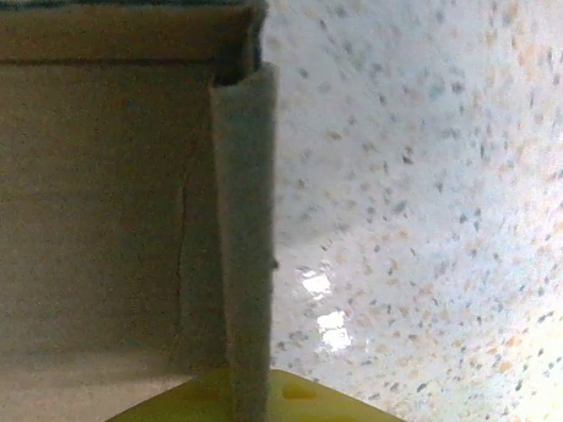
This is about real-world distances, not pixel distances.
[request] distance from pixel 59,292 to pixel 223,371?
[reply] 1.8 in
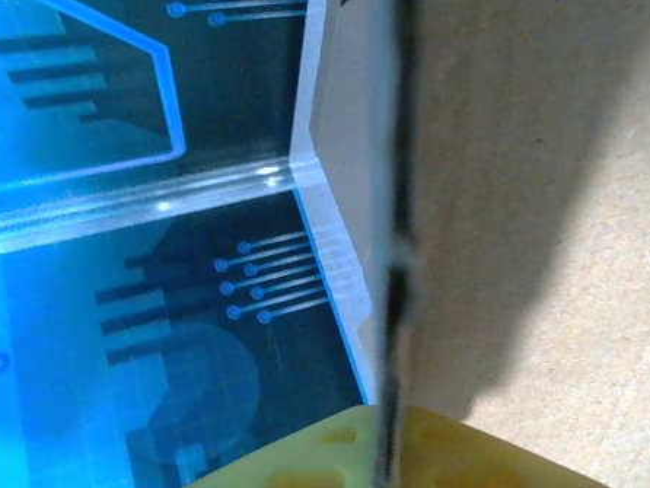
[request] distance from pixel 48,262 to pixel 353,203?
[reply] 19.8 in
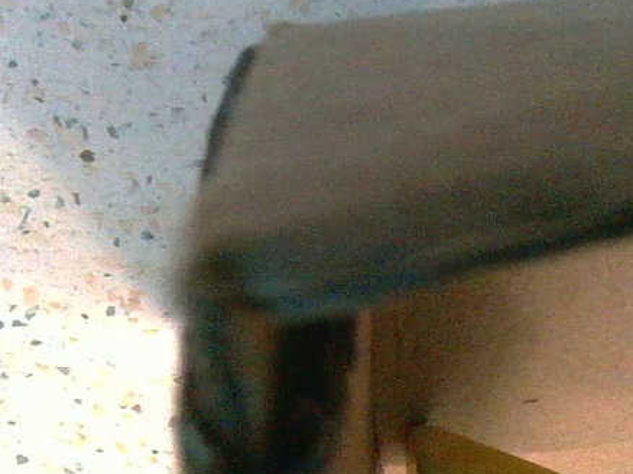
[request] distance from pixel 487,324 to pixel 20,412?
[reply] 3.9 in
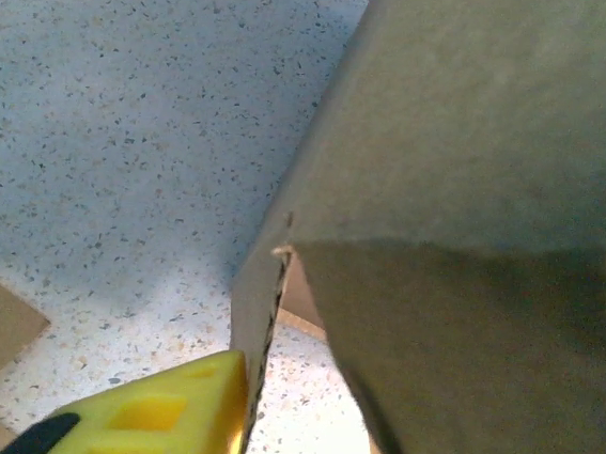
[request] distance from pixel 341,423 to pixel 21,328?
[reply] 6.5 in
